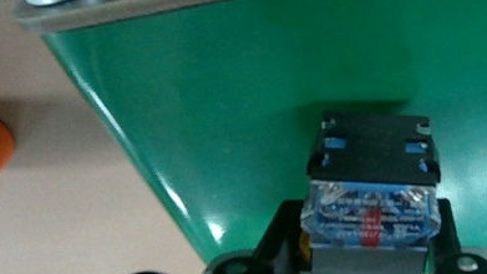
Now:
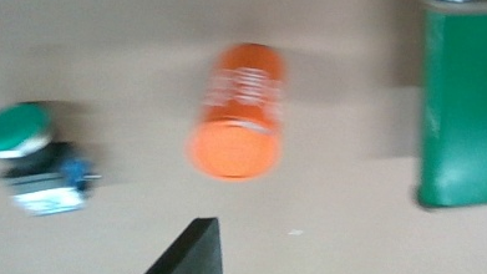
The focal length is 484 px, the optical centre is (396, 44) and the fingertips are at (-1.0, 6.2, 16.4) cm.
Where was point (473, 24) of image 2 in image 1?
[117, 39]
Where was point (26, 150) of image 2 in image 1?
out of view
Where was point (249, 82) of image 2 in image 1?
out of view
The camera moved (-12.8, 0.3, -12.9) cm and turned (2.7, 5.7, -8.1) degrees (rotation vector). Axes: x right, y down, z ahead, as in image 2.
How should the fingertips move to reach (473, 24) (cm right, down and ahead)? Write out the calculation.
Same point in image 1: (117, 39)
Lens distortion: small
Without the rotation = (117, 39) rotated by (-2.7, -5.7, 8.1) degrees = (51, 17)
Parallax in x = 51 − 473 = -422 px
Pixels from centre = 51 − 396 = -345 px
Depth = (focal length × move right − pixels from centre × move ahead) ÷ parallax = (484 × (-12.8) − (-345) × (-12.9)) ÷ (-422) = (-6195.2 − 4450.5) ÷ (-422) = -10645.7 ÷ (-422) = 25.2 cm
Right of the camera = (x − centre x) × depth ÷ focal length = (473 − 396) × 25.2 ÷ 484 = 4.0 cm
Down from the camera = (y − centre y) × depth ÷ focal length = (24 − 44) × 25.2 ÷ 484 = -1.0 cm
Offset = (right, down, depth) − fingertips = (4.0, -1.0, 25.2) − (-1.0, 6.2, 16.4) = (5.0, -7.2, 8.8) cm
Is that point where the fingertips would close? no
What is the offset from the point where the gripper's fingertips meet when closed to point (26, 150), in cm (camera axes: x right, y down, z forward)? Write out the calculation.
Same point in image 1: out of view, so can't triangulate
Estimated depth ≈ 30.4 cm
Right of the camera ≈ -23.5 cm
Down from the camera ≈ 6.7 cm
Offset = (right, down, depth) − fingertips = (-23.5, 6.7, 30.4) − (-1.0, 6.2, 16.4) = (-22.5, 0.5, 14.0) cm
Is that point where the fingertips would close? no
